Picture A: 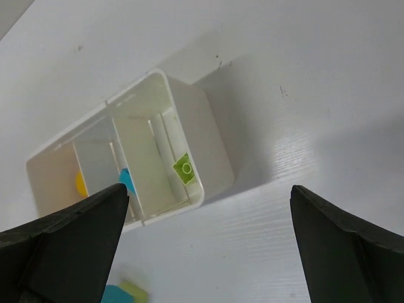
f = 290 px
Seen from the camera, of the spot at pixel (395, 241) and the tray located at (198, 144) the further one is the tray located at (198, 144).
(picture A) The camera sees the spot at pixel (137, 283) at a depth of 0.457 metres.
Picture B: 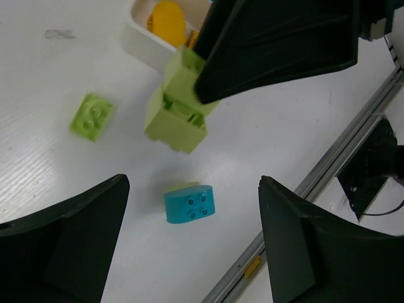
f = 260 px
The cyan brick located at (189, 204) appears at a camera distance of 0.295 metres.
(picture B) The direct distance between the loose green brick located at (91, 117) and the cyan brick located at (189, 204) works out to 0.146 metres.
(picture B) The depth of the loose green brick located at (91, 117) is 0.286 metres.
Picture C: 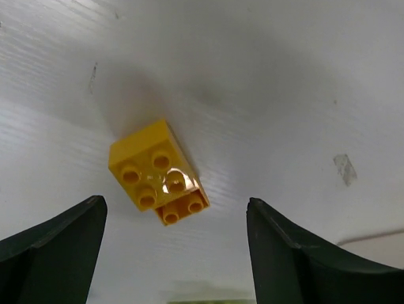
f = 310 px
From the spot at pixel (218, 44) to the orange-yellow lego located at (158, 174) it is 0.073 metres.
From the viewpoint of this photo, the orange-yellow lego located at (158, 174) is 0.145 metres away.
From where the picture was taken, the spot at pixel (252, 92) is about 0.178 metres away.
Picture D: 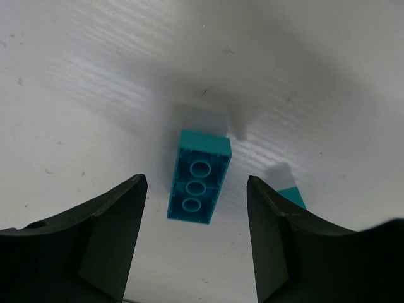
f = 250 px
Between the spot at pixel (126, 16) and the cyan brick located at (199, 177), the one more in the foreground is the spot at pixel (126, 16).
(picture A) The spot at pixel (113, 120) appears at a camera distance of 0.361 metres.
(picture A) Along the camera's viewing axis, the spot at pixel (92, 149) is 0.422 metres out.
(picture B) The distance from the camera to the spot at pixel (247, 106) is 0.401 metres.
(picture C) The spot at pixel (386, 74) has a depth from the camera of 0.190 metres.
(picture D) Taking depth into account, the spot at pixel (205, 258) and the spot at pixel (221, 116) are 0.152 metres apart.
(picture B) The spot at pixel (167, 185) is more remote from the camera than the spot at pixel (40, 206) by 0.066 metres.
